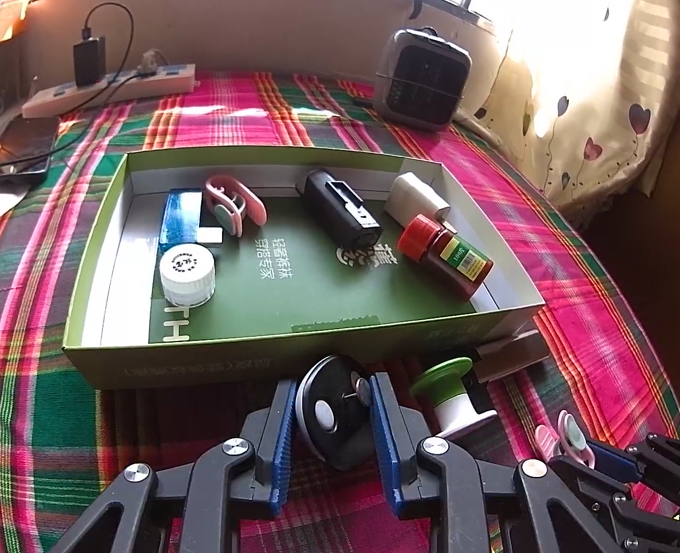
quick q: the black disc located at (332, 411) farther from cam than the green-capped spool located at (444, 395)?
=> no
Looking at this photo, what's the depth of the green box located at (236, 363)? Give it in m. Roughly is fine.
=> The green box located at (236, 363) sits 0.12 meters from the camera.
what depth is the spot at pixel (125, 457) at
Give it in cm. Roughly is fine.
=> From the viewpoint of this photo, the spot at pixel (125, 457) is 10 centimeters away.
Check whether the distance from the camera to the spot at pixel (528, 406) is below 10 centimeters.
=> no
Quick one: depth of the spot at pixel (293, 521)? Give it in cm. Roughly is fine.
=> The z-distance from the camera to the spot at pixel (293, 521) is 10 centimeters.
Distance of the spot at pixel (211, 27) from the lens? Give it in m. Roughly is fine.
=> From the viewpoint of this photo, the spot at pixel (211, 27) is 0.39 meters away.
